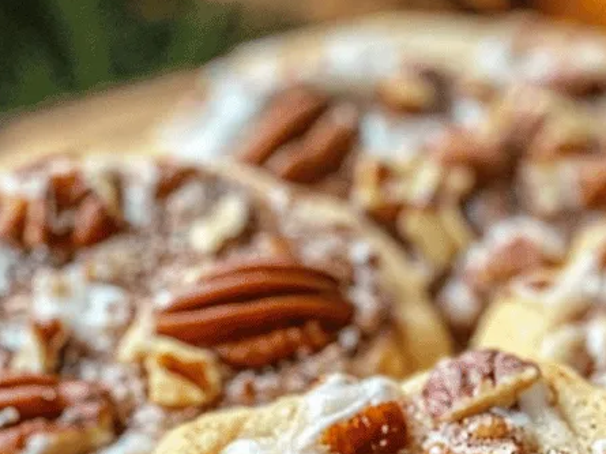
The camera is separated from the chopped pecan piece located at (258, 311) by 12.5 in.
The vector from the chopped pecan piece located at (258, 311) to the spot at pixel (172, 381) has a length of 0.6 in.
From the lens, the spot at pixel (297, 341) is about 12.5 in away.
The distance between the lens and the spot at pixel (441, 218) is 13.8 in.
